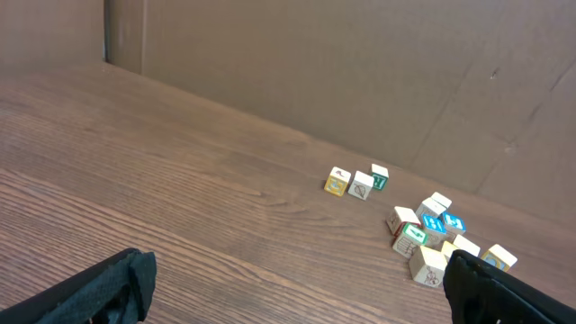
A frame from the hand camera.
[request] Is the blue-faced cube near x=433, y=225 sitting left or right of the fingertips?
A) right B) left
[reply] A)
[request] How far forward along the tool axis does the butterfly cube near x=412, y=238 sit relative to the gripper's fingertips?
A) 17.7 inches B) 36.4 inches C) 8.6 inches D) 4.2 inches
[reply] C)
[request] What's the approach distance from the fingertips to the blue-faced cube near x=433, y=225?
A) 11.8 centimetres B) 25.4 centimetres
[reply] B)
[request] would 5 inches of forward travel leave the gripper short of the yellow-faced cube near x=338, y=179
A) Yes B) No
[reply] A)
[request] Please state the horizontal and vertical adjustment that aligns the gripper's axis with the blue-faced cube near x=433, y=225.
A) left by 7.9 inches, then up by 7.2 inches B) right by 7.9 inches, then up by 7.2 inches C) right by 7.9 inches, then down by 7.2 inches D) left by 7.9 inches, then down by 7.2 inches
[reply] C)
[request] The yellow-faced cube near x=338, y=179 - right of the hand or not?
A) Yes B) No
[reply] A)
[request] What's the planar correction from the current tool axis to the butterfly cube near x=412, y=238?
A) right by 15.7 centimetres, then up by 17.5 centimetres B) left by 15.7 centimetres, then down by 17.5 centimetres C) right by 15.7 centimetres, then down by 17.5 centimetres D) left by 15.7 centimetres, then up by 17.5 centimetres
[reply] C)
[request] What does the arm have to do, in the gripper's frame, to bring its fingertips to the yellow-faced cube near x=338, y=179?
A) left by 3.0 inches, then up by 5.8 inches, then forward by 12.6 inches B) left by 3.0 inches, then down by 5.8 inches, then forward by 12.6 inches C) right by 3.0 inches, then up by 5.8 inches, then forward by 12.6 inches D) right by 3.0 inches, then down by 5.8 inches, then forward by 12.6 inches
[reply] D)
